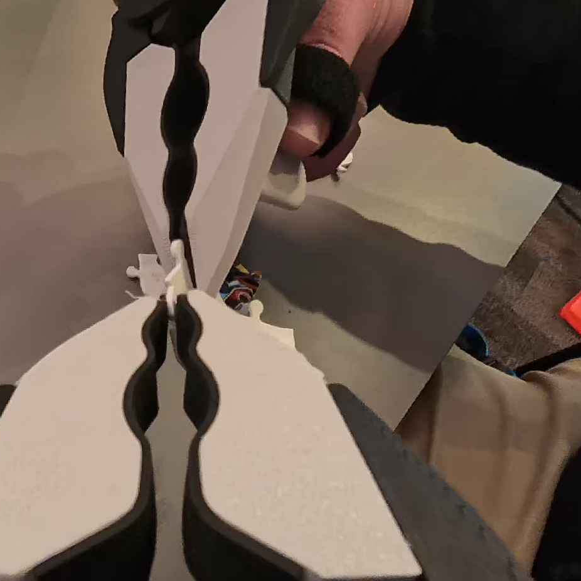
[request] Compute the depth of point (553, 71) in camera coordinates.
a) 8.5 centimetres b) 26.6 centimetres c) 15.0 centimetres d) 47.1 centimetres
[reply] b
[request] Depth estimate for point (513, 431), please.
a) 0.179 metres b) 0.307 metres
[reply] b
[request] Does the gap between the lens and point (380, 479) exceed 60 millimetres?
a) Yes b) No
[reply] a
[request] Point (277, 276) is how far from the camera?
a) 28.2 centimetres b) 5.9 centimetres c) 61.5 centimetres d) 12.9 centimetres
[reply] a
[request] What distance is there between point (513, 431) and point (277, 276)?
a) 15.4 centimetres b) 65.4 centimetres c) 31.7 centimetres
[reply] a
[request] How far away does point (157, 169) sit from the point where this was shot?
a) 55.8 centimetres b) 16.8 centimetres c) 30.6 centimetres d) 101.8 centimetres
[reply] b
